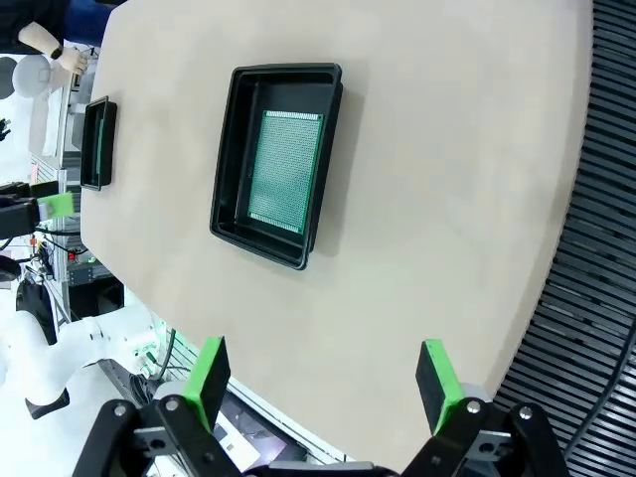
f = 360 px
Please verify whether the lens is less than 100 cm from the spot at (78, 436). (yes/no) No
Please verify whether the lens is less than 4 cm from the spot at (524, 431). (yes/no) No
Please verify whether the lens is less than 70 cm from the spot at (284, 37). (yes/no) Yes
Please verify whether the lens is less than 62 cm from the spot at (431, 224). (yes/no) Yes
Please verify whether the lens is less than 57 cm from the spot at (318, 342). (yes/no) Yes
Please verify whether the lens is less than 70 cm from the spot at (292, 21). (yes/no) Yes
